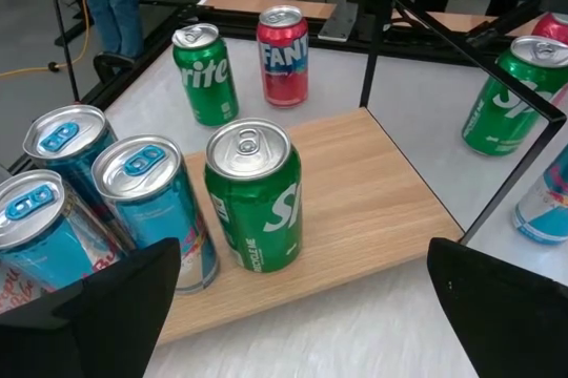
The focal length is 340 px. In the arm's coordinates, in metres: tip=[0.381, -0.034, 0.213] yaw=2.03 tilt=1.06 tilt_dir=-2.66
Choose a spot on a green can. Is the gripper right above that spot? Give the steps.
Green can: at (249, 194)
Going straight down, the gripper lands: below the picture
Error right in the picture ≈ -0.026 m
Error up in the picture ≈ 0.076 m
Picture right, in the arm's axes = (cos(yaw), sin(yaw)) = (cos(2.03), sin(2.03)) = (-0.443, 0.896)
Picture up, in the arm's axes = (-sin(yaw), cos(yaw)) = (-0.896, -0.443)
Move = error right * picture right + error up * picture up = -0.026 * (-0.443, 0.896) + 0.076 * (-0.896, -0.443) = (-0.057, -0.057) m
New position = tip + move = (0.381, -0.034) + (-0.057, -0.057) = (0.324, -0.091) m
Distance to move = sqrt((-0.057)^2 + (-0.057)^2) = 0.081 m
Lined up (within 0.02 m)? 0.081 >= 0.02, so no
